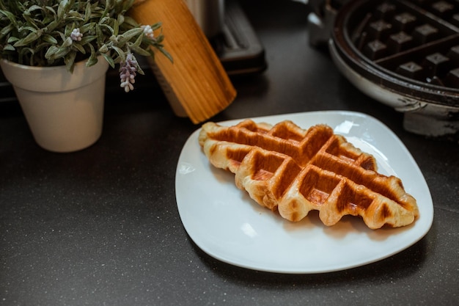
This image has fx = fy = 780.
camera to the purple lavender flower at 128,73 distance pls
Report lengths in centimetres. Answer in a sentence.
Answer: The purple lavender flower at 128,73 has a depth from the camera of 64.0 centimetres.
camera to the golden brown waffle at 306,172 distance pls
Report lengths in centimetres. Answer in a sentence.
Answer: The golden brown waffle at 306,172 has a depth from the camera of 66.0 centimetres.
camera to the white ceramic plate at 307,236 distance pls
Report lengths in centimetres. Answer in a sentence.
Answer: The white ceramic plate at 307,236 has a depth from the camera of 64.5 centimetres.
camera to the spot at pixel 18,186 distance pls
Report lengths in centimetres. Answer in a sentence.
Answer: The spot at pixel 18,186 has a depth from the camera of 72.6 centimetres.
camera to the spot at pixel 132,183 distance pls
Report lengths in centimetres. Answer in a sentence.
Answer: The spot at pixel 132,183 has a depth from the camera of 72.7 centimetres.
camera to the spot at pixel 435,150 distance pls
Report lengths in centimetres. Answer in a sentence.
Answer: The spot at pixel 435,150 has a depth from the camera of 74.9 centimetres.
